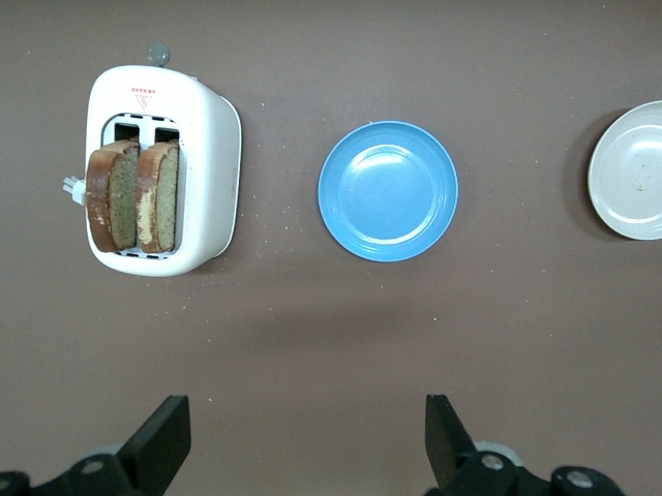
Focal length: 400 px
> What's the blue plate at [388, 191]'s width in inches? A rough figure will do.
Around 8 inches.
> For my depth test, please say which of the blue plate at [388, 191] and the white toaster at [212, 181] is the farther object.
The blue plate.
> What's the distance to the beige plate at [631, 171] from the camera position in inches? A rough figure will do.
Around 23 inches.
